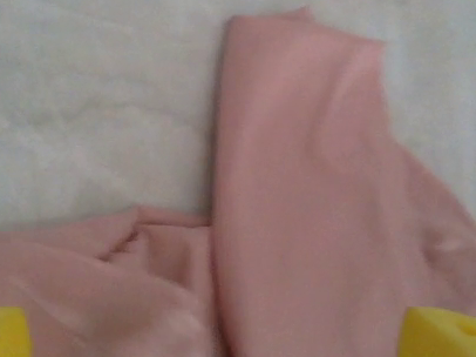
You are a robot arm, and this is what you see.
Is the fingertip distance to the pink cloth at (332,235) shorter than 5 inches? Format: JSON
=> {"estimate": false}
